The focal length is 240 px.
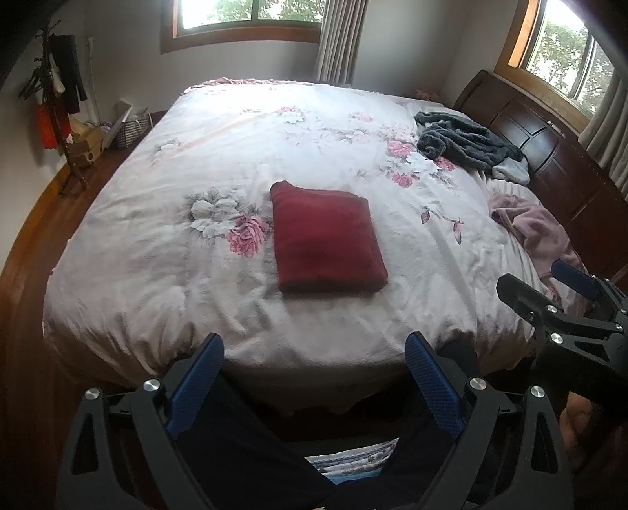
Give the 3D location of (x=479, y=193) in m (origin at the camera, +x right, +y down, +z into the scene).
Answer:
(0.699, -0.307, 0.808)

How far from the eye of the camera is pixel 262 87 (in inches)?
44.86

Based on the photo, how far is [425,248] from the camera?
1.947 feet

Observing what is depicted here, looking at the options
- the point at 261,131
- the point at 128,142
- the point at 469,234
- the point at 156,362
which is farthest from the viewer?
the point at 128,142

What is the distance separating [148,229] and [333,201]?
479 millimetres

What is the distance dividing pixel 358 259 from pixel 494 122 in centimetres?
157.8

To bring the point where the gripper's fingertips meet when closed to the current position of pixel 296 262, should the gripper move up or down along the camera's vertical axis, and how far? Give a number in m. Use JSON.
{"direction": "up", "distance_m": 0.044}

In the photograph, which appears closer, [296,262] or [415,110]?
[296,262]

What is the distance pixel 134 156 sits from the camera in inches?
27.17

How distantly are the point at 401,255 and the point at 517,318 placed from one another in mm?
427

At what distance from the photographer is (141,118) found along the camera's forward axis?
57.64 inches

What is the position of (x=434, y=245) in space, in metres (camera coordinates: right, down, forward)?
(0.333, -0.058, 0.602)

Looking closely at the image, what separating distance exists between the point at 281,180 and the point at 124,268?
19.38 inches

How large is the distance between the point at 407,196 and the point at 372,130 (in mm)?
490

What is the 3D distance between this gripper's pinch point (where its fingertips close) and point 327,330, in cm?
32.8

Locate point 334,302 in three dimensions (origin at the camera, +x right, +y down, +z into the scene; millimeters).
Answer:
(41, 72, 479)

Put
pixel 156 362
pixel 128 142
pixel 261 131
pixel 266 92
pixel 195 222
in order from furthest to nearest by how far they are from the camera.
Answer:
pixel 128 142 → pixel 266 92 → pixel 261 131 → pixel 195 222 → pixel 156 362

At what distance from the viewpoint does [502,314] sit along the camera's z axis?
0.511 metres

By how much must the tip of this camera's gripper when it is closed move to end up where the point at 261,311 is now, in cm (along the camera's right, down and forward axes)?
(-9.7, 4.9, 31.1)

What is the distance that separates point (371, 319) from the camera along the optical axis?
469 millimetres

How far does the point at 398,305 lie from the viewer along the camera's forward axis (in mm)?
494

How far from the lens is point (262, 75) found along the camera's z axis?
5.159ft

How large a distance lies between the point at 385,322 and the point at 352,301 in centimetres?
8.1

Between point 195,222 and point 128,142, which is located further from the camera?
point 128,142

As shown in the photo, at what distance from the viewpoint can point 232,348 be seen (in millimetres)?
399

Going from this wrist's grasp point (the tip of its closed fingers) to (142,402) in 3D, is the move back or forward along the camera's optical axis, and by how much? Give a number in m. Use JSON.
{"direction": "back", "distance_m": 0.069}

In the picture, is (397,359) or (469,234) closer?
(397,359)
